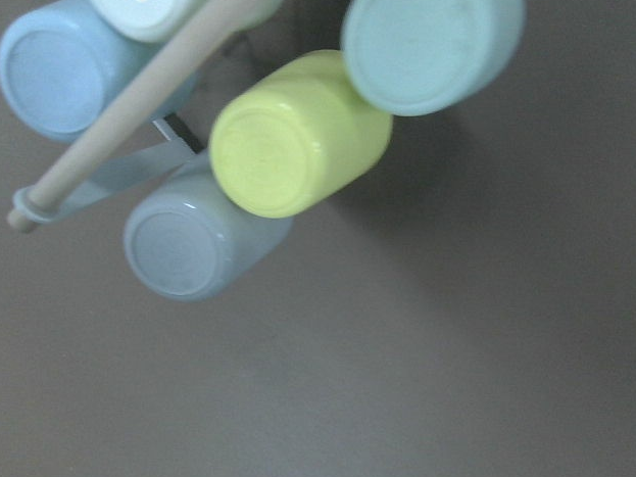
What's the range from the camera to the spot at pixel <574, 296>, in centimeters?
36.9 centimeters or so.
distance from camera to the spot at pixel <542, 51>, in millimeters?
316 millimeters.
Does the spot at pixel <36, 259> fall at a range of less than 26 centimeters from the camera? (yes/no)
no
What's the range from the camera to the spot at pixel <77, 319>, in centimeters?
The depth is 45.8 centimeters.
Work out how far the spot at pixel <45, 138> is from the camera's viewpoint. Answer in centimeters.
The spot at pixel <45, 138> sits about 39.8 centimeters away.
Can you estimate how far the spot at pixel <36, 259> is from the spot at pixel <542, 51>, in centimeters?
~45.5 centimeters
